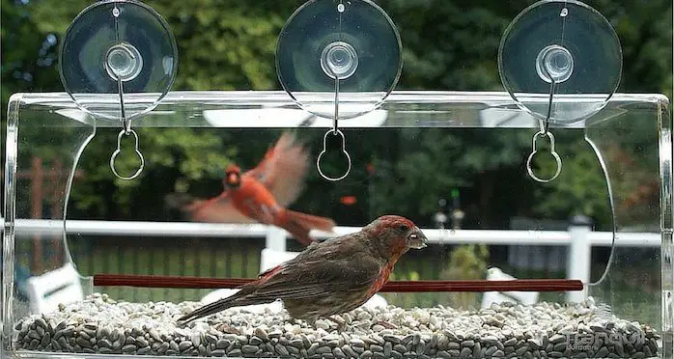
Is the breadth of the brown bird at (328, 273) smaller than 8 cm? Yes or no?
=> Yes.
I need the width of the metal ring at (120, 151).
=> 1.7 cm.
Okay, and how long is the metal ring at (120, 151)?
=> 2.6 cm.
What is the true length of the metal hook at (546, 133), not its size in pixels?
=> 6.0 cm.
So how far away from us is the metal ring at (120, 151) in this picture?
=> 79.8 cm.
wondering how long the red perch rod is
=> 26.0 cm.
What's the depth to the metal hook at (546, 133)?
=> 79.3 cm.
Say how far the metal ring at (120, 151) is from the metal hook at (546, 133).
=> 22.7 cm.
